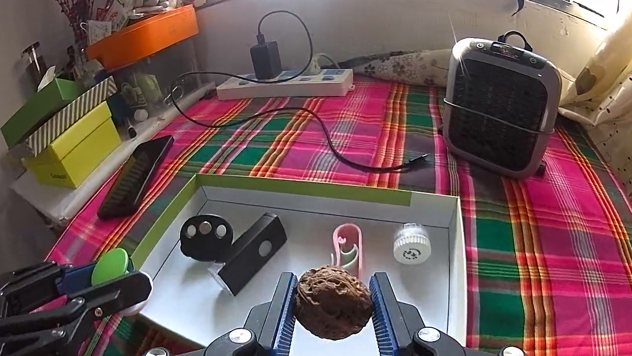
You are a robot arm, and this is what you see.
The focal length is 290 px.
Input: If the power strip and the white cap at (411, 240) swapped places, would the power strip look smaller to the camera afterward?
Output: No.
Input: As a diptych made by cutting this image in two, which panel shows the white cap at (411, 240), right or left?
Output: Right.
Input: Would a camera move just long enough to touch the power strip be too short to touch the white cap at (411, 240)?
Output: No.
